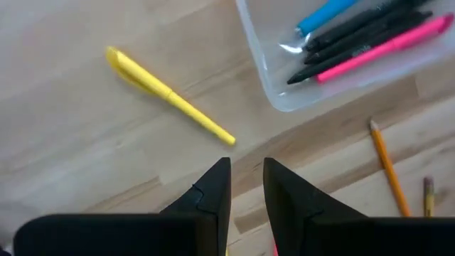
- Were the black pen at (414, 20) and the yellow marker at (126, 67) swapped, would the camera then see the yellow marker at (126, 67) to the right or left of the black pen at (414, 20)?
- right
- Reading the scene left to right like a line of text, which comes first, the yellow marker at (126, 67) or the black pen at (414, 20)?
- the yellow marker
